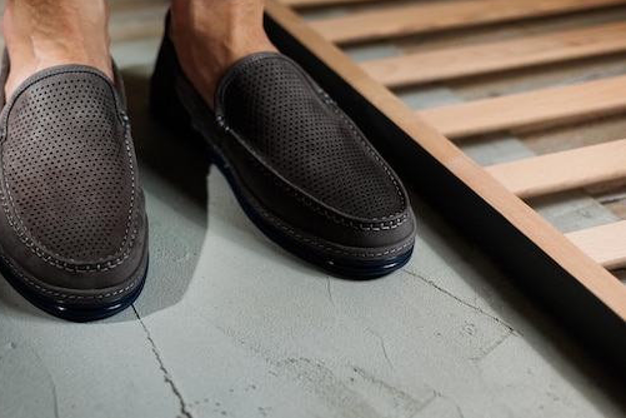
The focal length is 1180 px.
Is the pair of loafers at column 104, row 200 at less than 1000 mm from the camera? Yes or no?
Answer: Yes.
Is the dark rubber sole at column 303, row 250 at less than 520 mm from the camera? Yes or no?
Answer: No.
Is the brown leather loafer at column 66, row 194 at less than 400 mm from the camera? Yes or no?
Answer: No.
